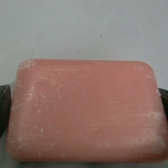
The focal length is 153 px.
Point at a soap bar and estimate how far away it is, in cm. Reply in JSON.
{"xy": [87, 112], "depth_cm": 6.5}
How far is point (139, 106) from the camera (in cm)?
6.6
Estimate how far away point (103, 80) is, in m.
0.071
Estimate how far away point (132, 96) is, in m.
0.068
